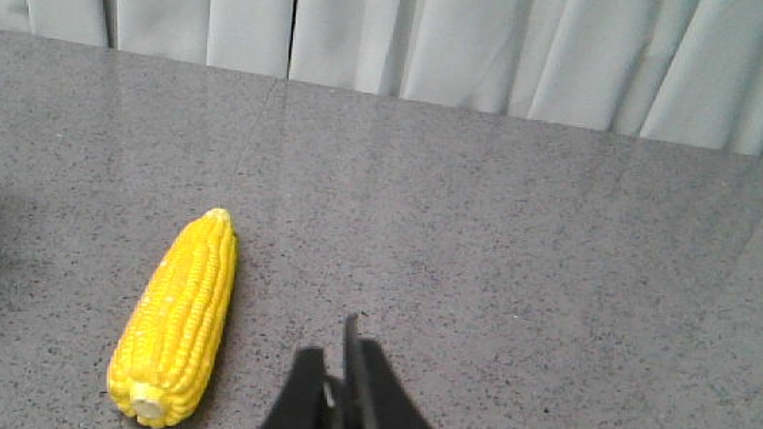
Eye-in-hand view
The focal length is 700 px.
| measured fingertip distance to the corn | 26.0 cm. |
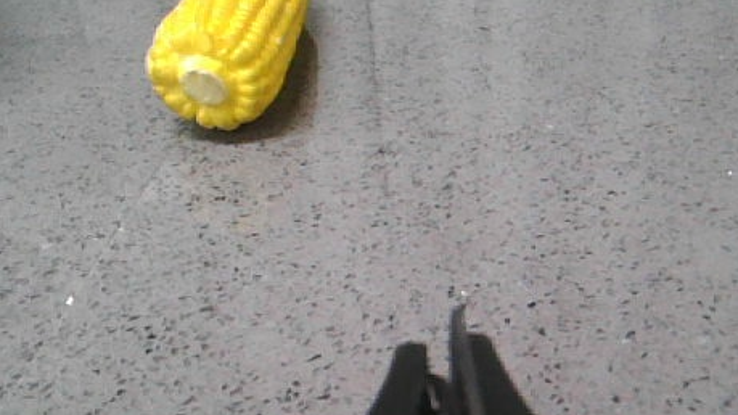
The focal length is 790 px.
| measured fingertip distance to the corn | 21.7 cm. |
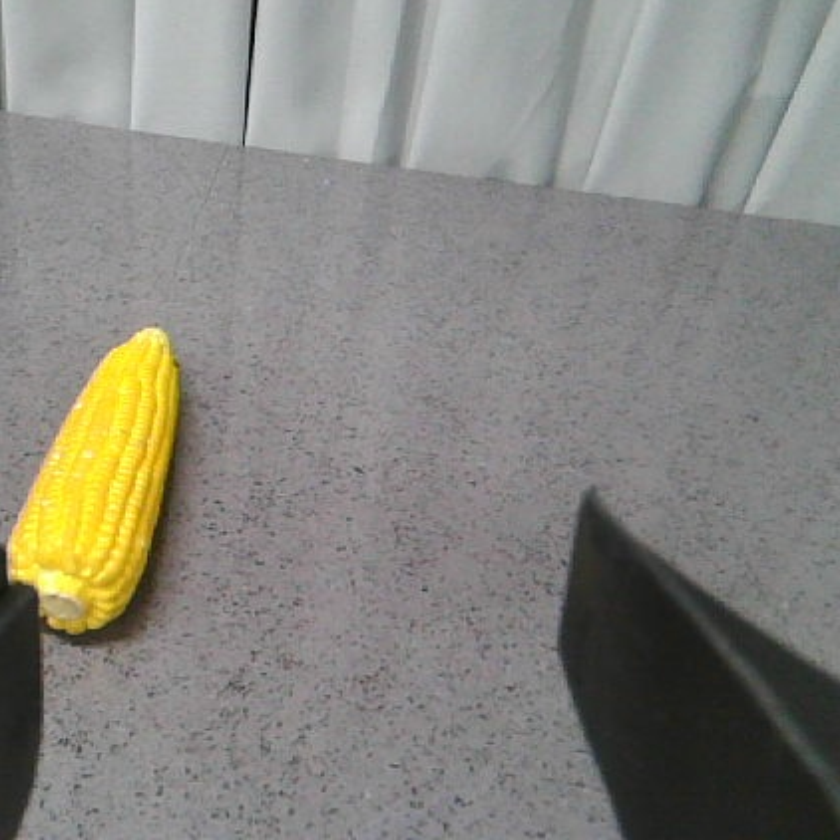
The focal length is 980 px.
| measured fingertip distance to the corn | 26.1 cm. |
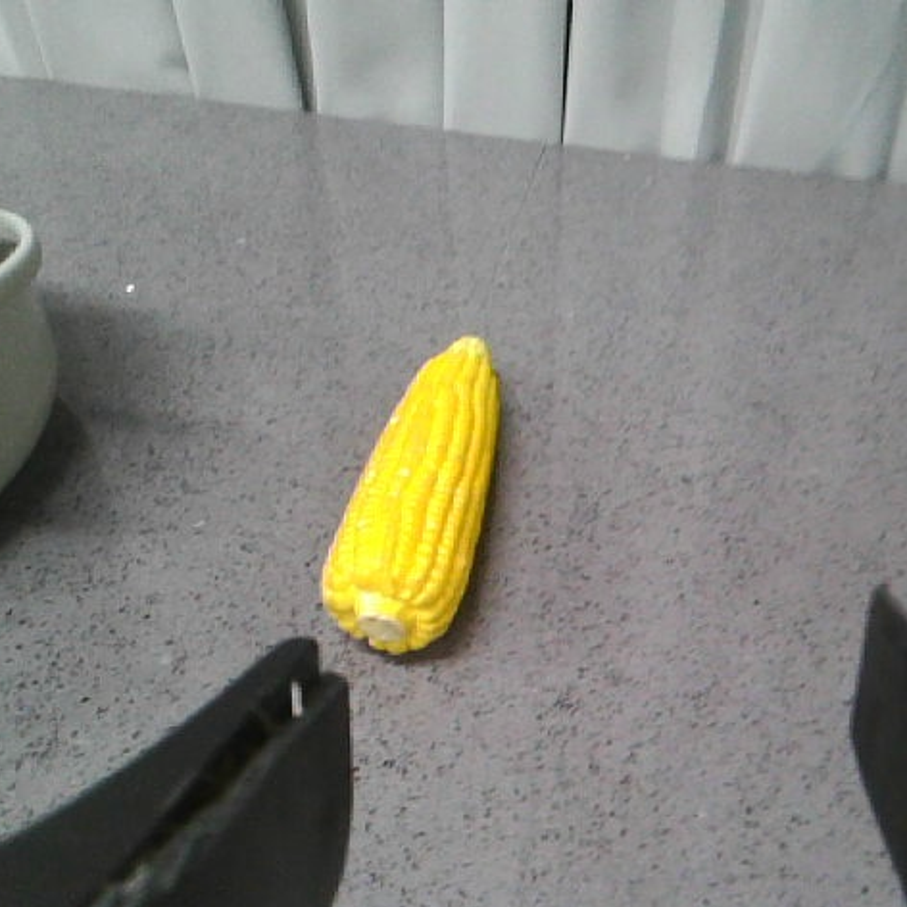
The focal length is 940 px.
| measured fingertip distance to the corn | 22.8 cm. |
